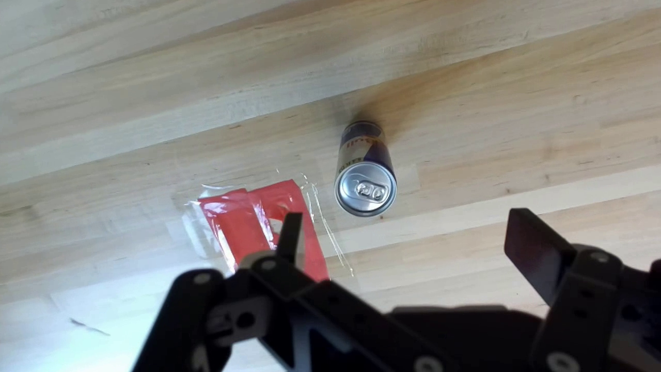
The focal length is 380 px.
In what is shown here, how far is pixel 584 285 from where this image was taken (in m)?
0.10

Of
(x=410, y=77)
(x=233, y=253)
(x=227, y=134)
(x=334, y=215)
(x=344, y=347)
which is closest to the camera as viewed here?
(x=344, y=347)

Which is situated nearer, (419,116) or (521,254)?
(521,254)

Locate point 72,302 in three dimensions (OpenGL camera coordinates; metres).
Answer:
(-0.386, -0.170, -0.562)

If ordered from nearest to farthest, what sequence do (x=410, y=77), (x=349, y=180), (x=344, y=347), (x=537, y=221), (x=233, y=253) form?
(x=344, y=347) → (x=537, y=221) → (x=349, y=180) → (x=410, y=77) → (x=233, y=253)

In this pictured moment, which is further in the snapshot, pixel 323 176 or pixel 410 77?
pixel 323 176

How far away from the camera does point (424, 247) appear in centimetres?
48.6

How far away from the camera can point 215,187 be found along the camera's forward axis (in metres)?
0.47

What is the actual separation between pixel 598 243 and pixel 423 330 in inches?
19.17

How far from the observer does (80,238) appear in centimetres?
51.4

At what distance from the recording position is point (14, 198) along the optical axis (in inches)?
19.61

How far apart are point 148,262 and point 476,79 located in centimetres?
47.6

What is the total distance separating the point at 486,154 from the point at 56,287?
61.8 cm

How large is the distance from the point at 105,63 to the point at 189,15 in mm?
114

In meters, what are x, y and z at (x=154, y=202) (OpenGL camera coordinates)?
(-0.228, -0.019, -0.483)

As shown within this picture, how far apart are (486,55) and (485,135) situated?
86 millimetres

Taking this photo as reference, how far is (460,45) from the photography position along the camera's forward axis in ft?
1.28

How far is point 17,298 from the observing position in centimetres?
56.8

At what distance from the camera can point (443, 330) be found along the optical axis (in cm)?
9.1

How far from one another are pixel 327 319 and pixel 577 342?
0.168ft

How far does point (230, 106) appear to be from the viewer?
16.87 inches

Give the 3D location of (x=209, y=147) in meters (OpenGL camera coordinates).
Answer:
(-0.147, 0.047, -0.449)

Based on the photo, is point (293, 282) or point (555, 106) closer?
point (293, 282)
